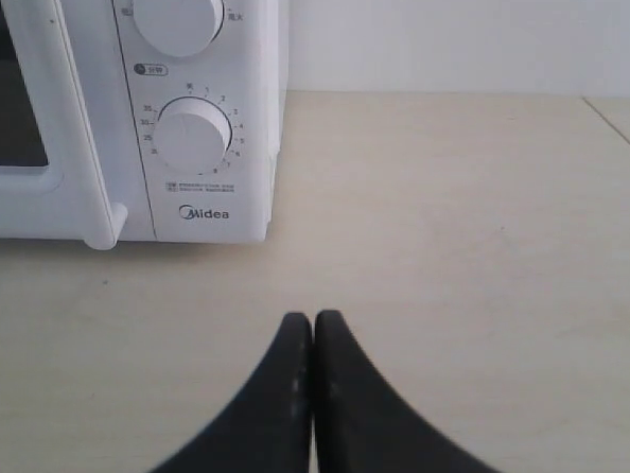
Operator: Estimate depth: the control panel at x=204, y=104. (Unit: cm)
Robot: around 31.3 centimetres
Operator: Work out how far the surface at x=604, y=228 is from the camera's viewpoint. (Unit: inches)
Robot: around 17.7 inches
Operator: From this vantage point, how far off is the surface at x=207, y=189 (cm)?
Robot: around 35.8 centimetres
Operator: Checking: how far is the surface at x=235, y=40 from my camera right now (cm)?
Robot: around 29.1 centimetres
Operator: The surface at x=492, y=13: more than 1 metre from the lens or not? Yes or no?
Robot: no
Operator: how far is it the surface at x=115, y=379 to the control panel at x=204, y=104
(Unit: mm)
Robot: around 171 millimetres
